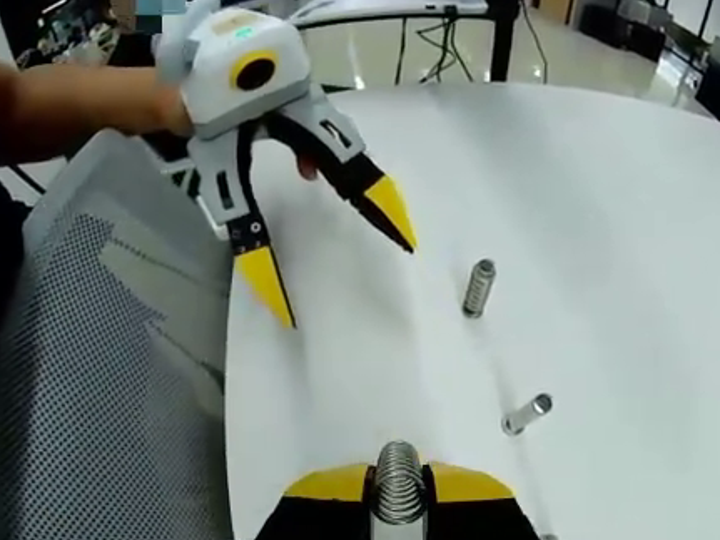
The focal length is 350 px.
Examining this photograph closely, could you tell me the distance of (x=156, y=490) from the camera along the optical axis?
0.576 feet

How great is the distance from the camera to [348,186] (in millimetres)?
221

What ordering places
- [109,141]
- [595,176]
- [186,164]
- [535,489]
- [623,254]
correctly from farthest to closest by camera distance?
[186,164]
[595,176]
[623,254]
[109,141]
[535,489]

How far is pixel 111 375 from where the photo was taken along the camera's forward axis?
188mm

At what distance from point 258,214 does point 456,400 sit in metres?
0.174

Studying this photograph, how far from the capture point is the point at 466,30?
2590mm

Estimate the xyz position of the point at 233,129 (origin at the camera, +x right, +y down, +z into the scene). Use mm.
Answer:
(-78, -87, 196)

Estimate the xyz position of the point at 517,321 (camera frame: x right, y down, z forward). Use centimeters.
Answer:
(11.9, 3.8, 25.0)

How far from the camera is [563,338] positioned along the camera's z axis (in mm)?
236

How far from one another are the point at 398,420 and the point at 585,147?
41.0 cm

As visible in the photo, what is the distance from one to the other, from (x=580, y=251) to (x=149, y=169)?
38.7cm

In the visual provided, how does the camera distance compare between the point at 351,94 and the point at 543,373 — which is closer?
the point at 543,373

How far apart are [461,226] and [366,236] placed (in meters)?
0.087

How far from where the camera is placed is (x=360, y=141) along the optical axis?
0.720ft

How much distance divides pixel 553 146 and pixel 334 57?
8.515 ft

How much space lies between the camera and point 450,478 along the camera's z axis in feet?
0.290

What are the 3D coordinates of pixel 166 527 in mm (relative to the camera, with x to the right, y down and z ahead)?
(-136, 165, 164)

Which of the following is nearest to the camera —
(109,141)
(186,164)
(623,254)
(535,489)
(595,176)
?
(535,489)

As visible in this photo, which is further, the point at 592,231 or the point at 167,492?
the point at 592,231

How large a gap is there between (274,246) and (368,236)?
3.42 inches

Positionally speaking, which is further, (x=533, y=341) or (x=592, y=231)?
(x=592, y=231)

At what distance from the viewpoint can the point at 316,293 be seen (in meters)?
0.287

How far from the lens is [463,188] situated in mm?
343
